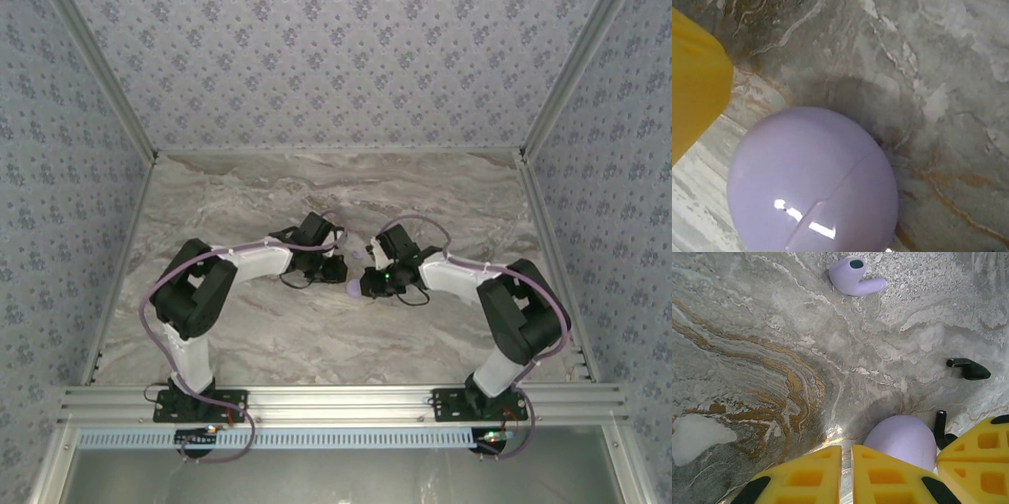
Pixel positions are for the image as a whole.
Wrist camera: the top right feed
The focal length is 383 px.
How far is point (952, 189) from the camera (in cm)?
9.7
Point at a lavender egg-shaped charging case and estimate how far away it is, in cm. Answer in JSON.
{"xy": [813, 189], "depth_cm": 9.2}
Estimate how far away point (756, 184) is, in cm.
9.8
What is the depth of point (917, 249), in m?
0.104
